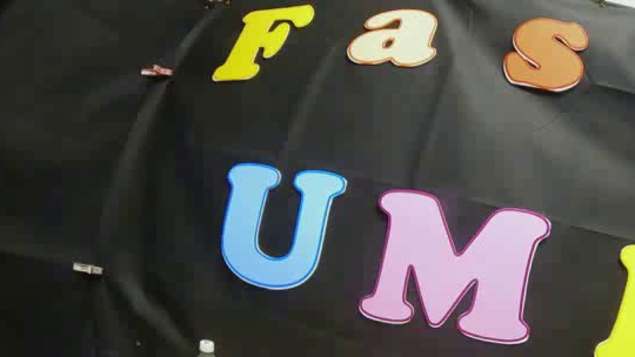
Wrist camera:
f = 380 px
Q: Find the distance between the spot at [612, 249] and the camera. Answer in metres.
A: 0.578 metres
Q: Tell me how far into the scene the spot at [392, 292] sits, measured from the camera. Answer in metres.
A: 0.738 metres
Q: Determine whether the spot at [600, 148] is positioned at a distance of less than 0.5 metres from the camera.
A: No
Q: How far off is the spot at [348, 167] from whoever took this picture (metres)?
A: 0.869 metres
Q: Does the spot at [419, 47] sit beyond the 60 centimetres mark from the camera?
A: Yes
